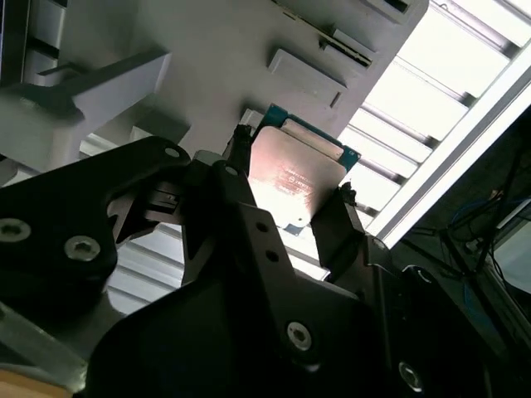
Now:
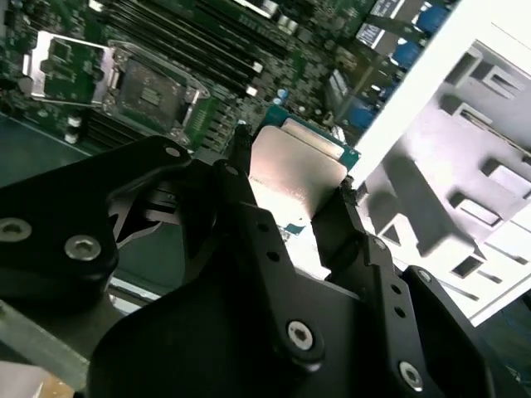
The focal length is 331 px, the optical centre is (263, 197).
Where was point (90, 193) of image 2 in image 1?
on the gripper
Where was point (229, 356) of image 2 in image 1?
on the gripper
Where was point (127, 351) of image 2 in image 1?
on the gripper
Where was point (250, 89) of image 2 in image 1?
out of view
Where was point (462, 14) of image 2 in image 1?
out of view
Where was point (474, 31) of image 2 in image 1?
out of view
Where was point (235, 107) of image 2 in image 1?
out of view
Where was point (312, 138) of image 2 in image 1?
moved
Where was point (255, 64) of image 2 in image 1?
out of view
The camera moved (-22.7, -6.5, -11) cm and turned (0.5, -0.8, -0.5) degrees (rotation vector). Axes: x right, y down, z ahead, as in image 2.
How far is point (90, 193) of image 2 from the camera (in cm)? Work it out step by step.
Match in image 1: it moves with the camera, so can't triangulate
Depth ~ 7.6 cm
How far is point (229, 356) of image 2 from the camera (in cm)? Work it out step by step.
Match in image 1: it moves with the camera, so can't triangulate
Depth ~ 6.0 cm
